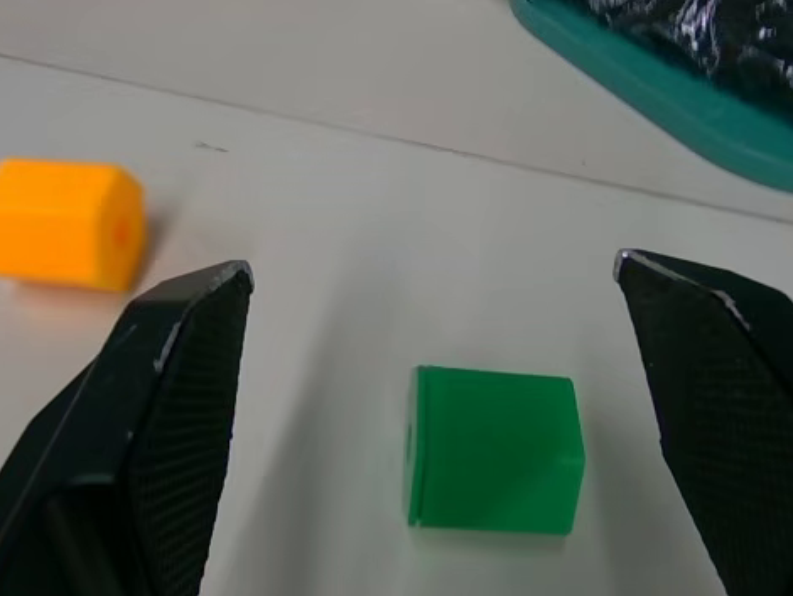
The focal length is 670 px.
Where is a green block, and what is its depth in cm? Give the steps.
Location: (493, 448)
Opposite edges: (407, 445), (584, 460)
Size in the image = √((584 − 407)² + (460 − 445)²) = 178 px
Real size ≈ 3.3 cm
Distance = focal length × real size / size in the image = 670 × 3.3 / 178 = 12.4 cm
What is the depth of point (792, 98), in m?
0.24
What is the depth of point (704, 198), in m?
0.23
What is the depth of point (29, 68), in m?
0.26
